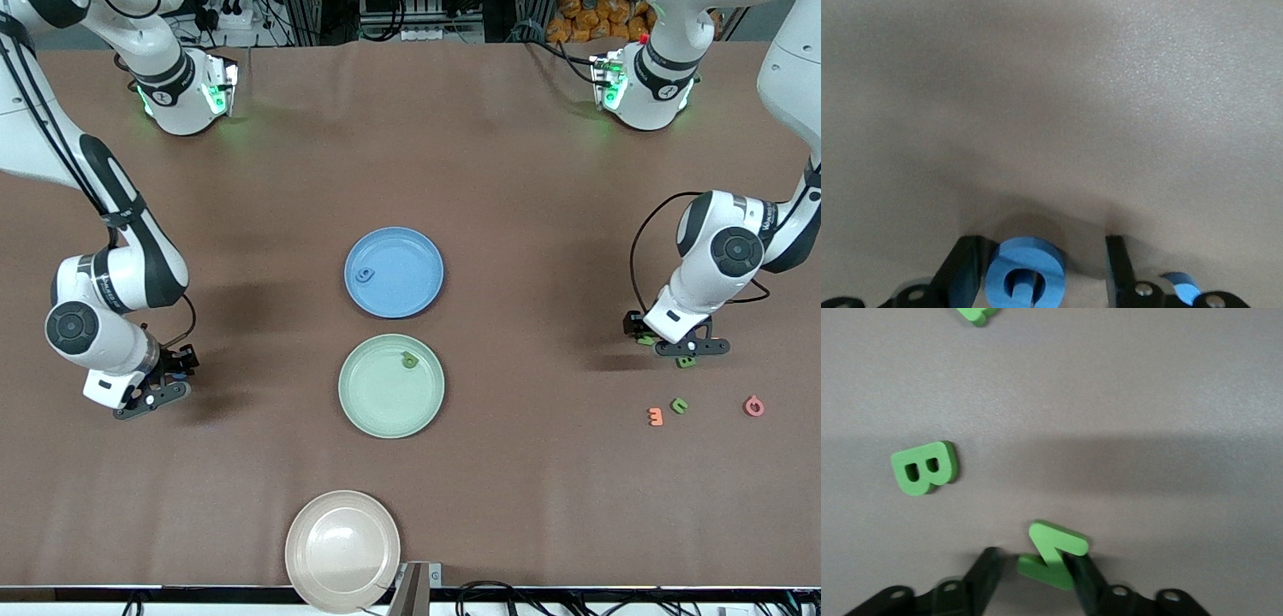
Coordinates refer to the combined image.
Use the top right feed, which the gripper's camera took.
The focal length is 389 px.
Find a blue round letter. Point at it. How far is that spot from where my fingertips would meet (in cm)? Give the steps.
Where the fingertips would meet: pixel (1042, 254), depth ≈ 16.4 cm
Blue round letter: pixel (1025, 286), depth ≈ 14.9 cm
Ahead = object depth − fingertip depth = 14.9 − 16.4 = -1.5 cm
Right of the fingertips ≈ -0.5 cm
Down from the fingertips ≈ 0.7 cm
Distance = √(ahead² + right² + down²) = √((-1.5)² + (-0.5)² + 0.7²) = 1.7 cm
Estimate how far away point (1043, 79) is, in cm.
14.2
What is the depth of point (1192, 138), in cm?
14.7
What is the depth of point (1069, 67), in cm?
14.1
